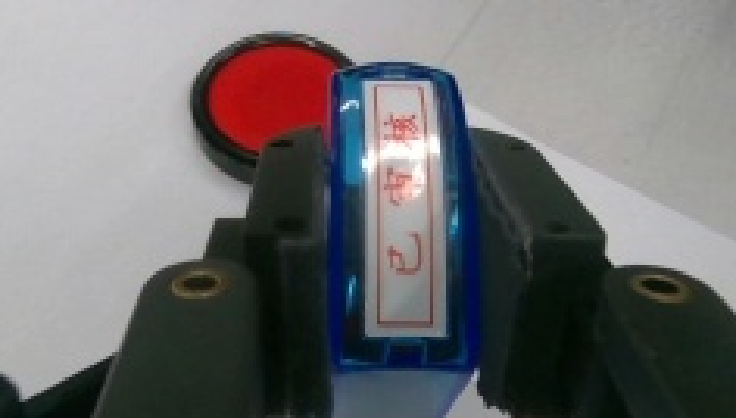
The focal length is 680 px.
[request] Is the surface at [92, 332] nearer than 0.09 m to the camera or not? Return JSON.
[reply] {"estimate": false}
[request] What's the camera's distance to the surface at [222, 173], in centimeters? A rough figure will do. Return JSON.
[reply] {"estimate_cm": 25}
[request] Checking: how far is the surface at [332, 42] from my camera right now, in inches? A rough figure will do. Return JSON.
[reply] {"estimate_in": 12}
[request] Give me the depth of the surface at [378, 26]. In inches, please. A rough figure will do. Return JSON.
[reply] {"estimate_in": 12}
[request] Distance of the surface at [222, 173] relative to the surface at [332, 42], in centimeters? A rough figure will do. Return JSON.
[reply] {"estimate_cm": 8}
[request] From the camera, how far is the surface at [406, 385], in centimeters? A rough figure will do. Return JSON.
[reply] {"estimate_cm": 10}
